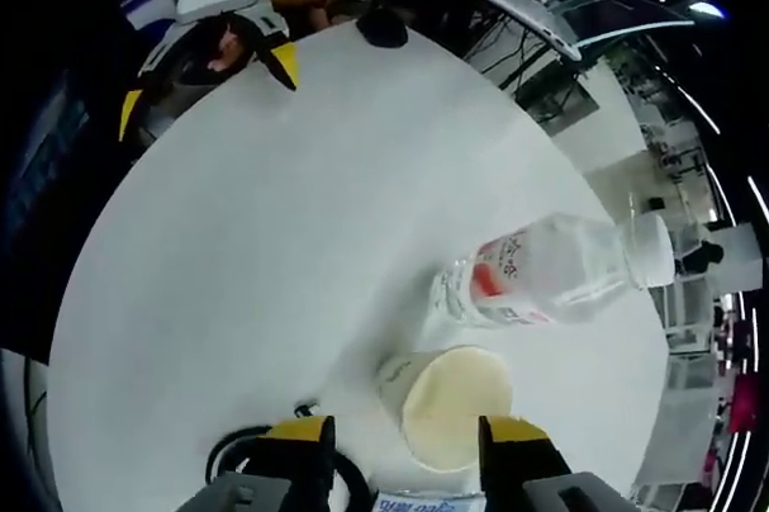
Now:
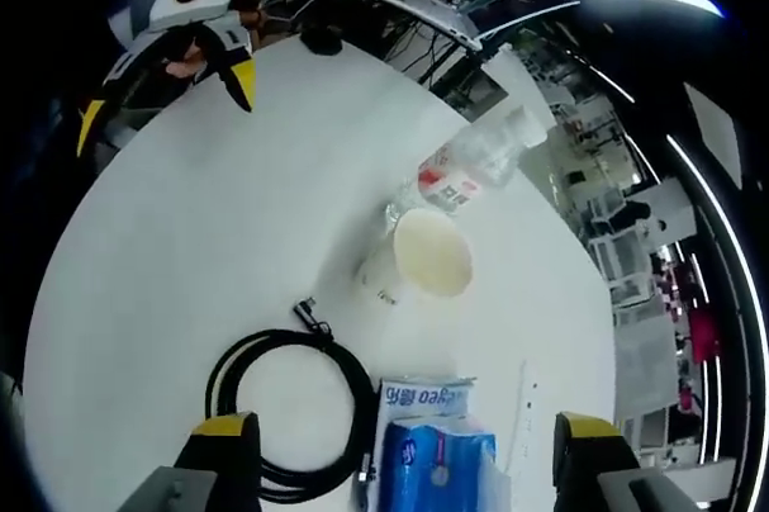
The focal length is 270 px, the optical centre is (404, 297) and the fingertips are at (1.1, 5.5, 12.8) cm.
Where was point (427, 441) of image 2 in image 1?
out of view
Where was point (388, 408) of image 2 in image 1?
out of view
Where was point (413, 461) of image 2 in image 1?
out of view
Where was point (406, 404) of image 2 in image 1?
[400, 511]
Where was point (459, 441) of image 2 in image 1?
out of view
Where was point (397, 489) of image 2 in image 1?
out of view
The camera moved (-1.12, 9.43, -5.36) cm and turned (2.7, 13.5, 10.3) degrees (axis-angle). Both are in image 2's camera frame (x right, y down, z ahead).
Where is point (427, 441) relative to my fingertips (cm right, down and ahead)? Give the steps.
Match in image 1: out of view, so can't triangulate
Depth by eye ~ 18.2 cm
Right of the camera ~ 1.7 cm
Down from the camera ~ 10.8 cm
Offset = (right, down, depth) - fingertips = (1.7, 10.8, 18.2) - (1.1, 5.5, 12.8) = (0.6, 5.3, 5.4) cm
Between the fingers? no
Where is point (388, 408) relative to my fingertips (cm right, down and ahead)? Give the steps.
Match in image 1: out of view, so can't triangulate
Depth by eye ~ 19.8 cm
Right of the camera ~ -1.3 cm
Down from the camera ~ 8.7 cm
Offset = (right, down, depth) - fingertips = (-1.3, 8.7, 19.8) - (1.1, 5.5, 12.8) = (-2.4, 3.2, 7.0) cm
Between the fingers? no
